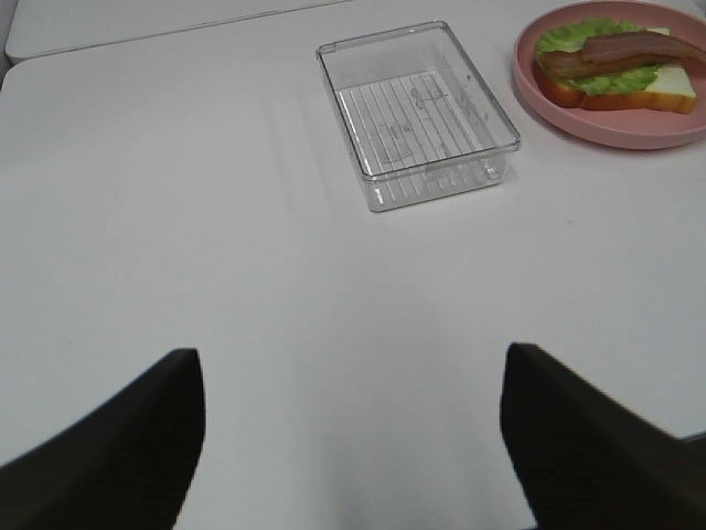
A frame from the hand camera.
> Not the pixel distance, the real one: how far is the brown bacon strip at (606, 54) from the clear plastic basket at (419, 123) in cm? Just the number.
18.0
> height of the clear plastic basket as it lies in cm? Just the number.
4.7
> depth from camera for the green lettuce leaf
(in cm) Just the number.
55.3
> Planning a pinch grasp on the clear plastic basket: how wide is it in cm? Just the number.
13.3
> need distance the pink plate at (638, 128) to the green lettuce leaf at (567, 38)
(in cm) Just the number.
12.3
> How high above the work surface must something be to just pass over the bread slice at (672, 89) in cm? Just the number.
2.6
